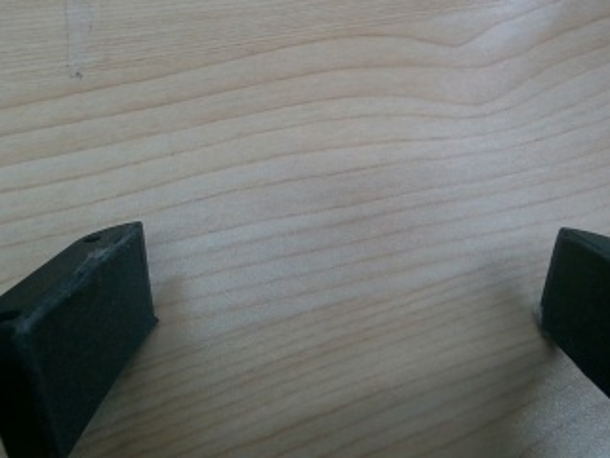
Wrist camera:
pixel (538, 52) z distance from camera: 13 centimetres
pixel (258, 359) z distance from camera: 9 centimetres
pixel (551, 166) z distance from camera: 12 centimetres
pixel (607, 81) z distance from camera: 13 centimetres
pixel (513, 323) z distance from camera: 10 centimetres
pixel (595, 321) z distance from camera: 7 centimetres
